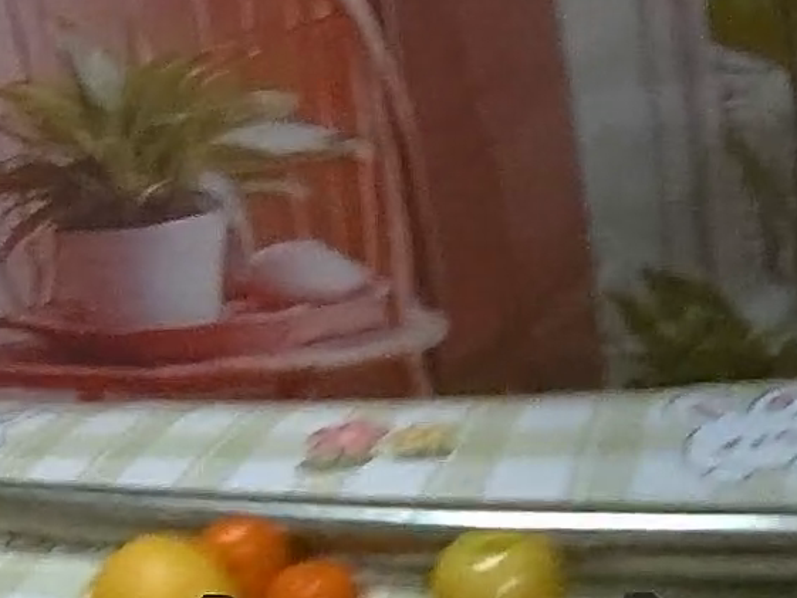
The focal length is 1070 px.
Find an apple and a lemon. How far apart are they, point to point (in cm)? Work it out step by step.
Apple: pixel (495, 588), depth ≈ 34.6 cm
Lemon: pixel (148, 581), depth ≈ 35.6 cm
Difference across the image ≈ 11.9 cm
Depth difference = 35.6 − 34.6 = 1.0 cm
Distance = √(difference across the image² + depth difference²) = √(11.9² + 1.0²) = 11.9 cm
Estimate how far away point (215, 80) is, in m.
0.706
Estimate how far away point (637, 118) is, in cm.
66.9
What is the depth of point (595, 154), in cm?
68.6
